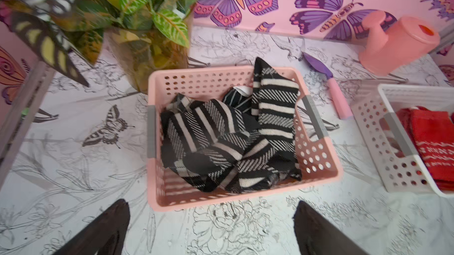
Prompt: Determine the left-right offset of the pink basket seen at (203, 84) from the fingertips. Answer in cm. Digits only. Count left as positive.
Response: 1.6

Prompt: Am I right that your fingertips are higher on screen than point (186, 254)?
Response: yes

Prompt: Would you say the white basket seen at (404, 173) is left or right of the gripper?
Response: right

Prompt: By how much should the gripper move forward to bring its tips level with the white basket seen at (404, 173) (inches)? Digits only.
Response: 6.7

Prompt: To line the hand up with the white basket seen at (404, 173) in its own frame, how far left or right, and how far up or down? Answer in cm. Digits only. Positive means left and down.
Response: -36.3, 14.5

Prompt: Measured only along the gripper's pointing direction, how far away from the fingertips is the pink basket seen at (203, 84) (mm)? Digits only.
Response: 269

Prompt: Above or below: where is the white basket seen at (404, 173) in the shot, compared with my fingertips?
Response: above

